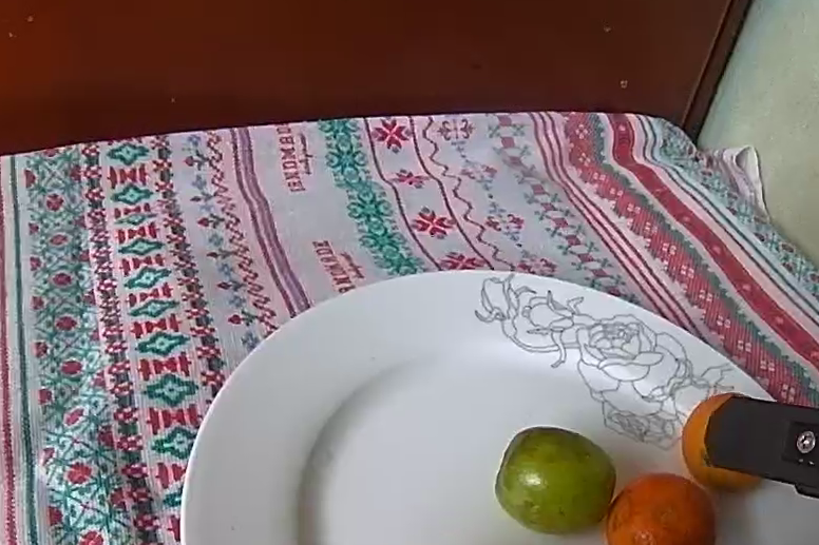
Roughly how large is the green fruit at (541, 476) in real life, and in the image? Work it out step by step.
Real size ≈ 3.3 cm
Edges: (500, 461), (611, 503)
Apparent size = sqrt((611 - 500)^2 + (503 - 461)^2) = 119 px
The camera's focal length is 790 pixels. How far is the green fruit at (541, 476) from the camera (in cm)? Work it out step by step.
Depth = focal length * real size / apparent size = 790 * 3.3 / 119 = 21.9 cm
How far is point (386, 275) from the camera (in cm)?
28.8
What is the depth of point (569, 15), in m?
0.351
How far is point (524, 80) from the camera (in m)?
0.372
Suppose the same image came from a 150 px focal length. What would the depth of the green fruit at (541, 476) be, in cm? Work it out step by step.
Depth = focal length * real size / apparent size = 150 * 3.3 / 119 = 4.2 cm
